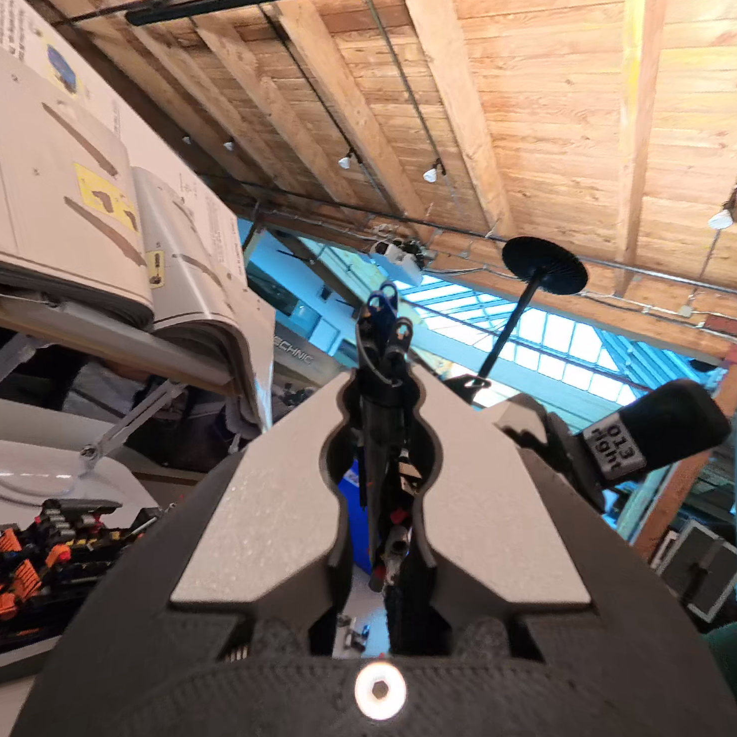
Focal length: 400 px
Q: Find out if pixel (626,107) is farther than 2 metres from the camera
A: yes
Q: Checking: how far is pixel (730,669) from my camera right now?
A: 0.31 metres
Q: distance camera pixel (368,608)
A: 0.47 metres
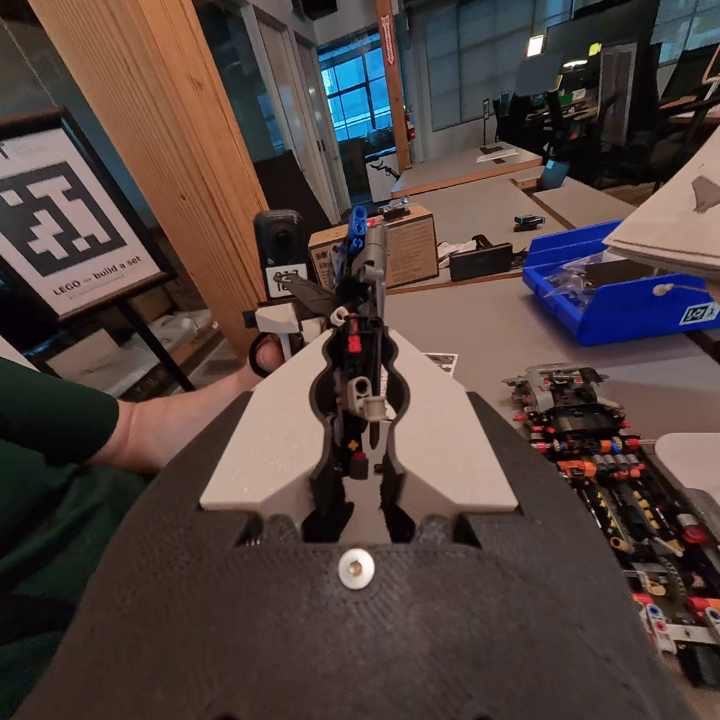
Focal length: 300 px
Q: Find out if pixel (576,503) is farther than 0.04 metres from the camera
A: yes
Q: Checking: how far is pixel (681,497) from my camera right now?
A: 0.23 metres
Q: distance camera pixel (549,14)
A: 4.70 metres
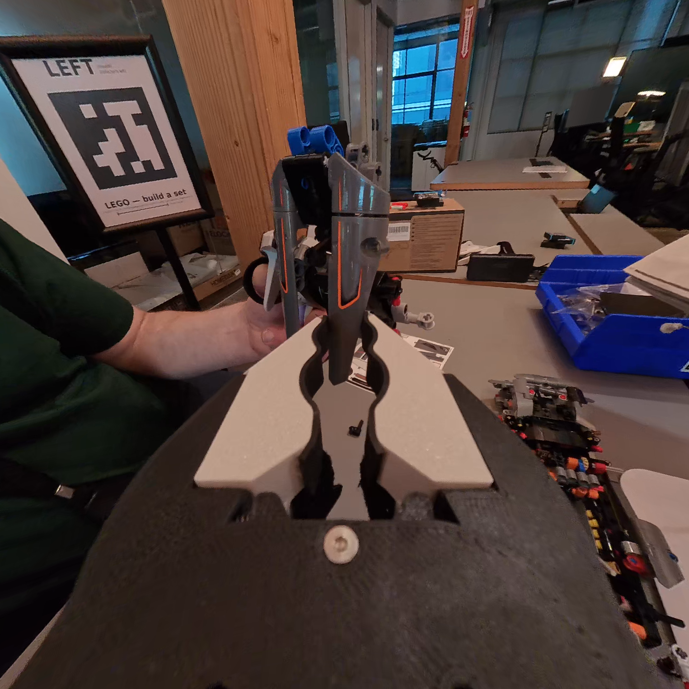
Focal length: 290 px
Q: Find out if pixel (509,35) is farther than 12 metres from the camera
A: no
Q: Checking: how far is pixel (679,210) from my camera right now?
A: 1.81 metres
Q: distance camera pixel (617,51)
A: 4.51 metres
